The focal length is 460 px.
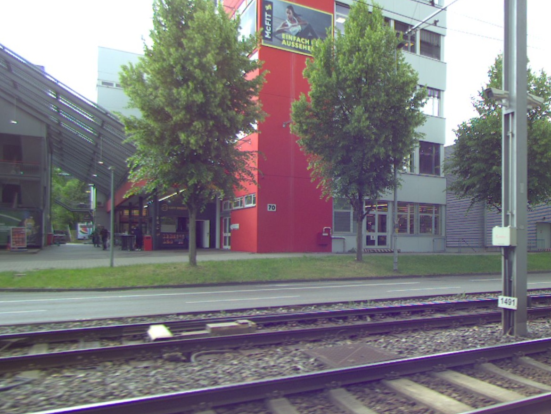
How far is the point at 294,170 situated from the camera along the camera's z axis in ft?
98.9

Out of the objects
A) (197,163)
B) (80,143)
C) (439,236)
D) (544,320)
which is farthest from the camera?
(80,143)

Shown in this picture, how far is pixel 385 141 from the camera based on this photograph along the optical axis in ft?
79.4

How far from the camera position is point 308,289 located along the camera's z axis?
44.0ft

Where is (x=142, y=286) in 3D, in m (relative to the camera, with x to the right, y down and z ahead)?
(-4.45, 2.62, 16.46)

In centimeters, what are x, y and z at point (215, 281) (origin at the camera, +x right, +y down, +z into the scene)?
(-231, 282, 1876)

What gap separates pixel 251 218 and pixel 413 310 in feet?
69.1

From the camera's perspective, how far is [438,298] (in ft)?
30.9

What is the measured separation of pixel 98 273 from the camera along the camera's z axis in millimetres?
18520

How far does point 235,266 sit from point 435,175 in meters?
20.5

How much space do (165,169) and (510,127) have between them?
605 inches

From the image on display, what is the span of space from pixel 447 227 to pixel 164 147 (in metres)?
24.2

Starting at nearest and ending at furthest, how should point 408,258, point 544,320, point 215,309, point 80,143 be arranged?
point 544,320, point 215,309, point 408,258, point 80,143

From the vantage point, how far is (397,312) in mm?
8593

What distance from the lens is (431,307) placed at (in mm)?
8895

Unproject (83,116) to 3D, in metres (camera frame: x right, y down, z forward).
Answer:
(-12.52, -5.69, 33.32)

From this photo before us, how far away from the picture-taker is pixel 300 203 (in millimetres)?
30107

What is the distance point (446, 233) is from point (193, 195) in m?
22.2

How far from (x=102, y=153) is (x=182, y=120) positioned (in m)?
23.9

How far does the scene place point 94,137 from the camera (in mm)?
37041

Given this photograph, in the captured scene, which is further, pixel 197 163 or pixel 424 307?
pixel 197 163
